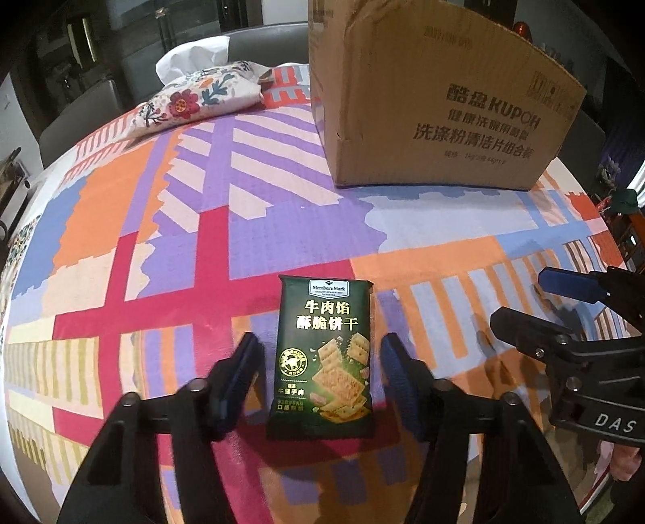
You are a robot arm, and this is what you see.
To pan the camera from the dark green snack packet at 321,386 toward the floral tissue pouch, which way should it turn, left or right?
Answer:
Left
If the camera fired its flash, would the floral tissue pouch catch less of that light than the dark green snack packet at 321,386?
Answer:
Yes
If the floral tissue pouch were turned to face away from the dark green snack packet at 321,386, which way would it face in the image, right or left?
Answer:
Left
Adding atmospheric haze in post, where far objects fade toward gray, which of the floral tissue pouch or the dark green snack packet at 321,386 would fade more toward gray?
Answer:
The floral tissue pouch
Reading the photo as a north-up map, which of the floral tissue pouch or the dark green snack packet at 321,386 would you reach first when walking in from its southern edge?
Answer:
The dark green snack packet
